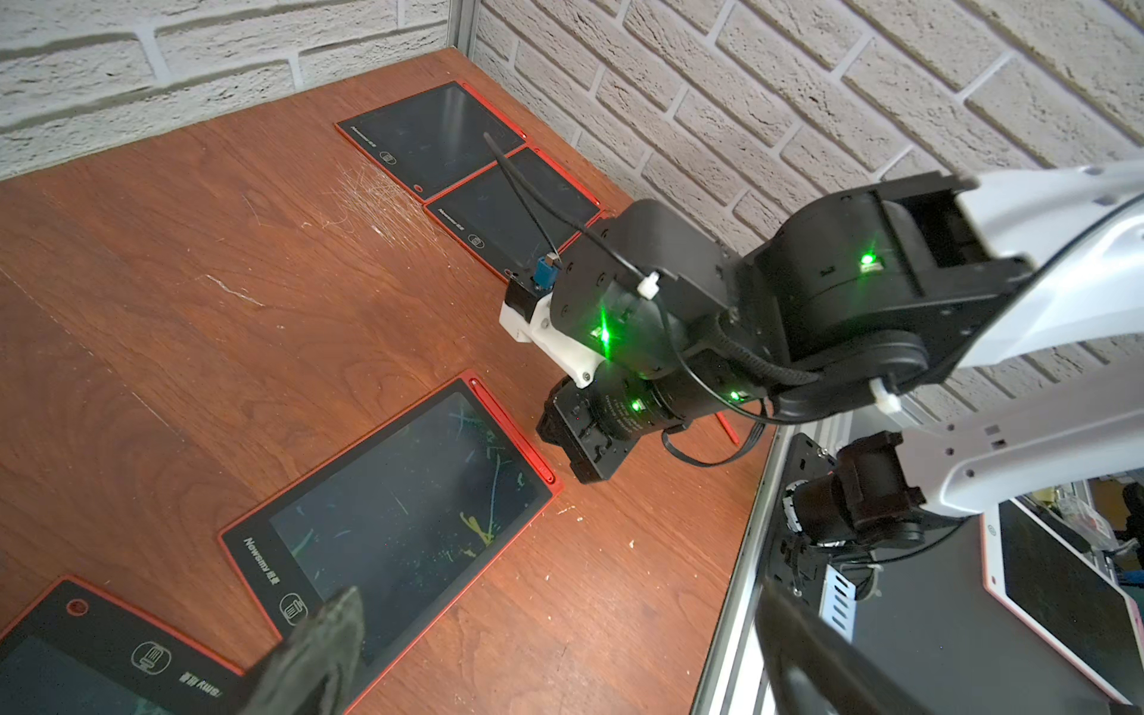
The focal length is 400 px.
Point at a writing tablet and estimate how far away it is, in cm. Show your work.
Position in the image: (399, 519)
Opposite edges: (338, 454), (454, 600)
Size in the image = sqrt((454 - 338)^2 + (600 - 454)^2) = 186 px
Actual size: about 14.2 cm
Depth = focal length * actual size / size in the image = 400 * 14.2 / 186 = 30.5 cm
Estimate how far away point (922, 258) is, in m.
0.158
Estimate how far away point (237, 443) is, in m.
0.304
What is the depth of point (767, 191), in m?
0.536
